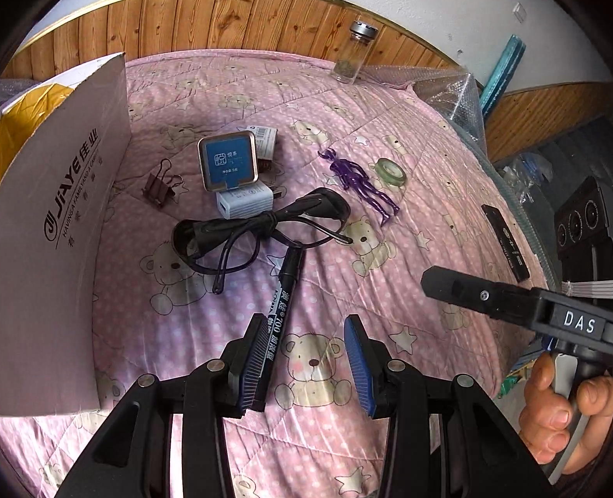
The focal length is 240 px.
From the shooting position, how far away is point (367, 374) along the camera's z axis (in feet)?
0.244

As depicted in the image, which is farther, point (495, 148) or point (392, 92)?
point (495, 148)

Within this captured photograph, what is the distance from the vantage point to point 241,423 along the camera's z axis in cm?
12.4

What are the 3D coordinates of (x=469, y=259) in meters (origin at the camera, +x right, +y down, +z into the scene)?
(0.225, 0.013, 0.274)

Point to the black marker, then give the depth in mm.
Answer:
[282, 302], 167 mm

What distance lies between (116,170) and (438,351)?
0.383 m

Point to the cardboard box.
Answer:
(69,212)

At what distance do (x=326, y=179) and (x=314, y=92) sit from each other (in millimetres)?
278

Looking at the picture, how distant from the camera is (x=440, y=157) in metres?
0.426

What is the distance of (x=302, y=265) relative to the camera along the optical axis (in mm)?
200

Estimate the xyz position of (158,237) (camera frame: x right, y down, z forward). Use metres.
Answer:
(-0.124, -0.011, 0.173)

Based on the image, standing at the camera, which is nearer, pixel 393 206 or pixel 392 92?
pixel 393 206

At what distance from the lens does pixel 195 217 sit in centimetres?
19.3

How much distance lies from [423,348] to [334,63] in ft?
2.308

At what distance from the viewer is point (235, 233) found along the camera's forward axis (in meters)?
0.168

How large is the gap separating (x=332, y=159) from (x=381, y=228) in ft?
0.340

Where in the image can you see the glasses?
(263,228)

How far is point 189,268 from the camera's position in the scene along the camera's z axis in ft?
0.555

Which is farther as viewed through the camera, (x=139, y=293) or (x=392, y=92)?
(x=392, y=92)

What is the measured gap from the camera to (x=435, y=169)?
38.4 cm
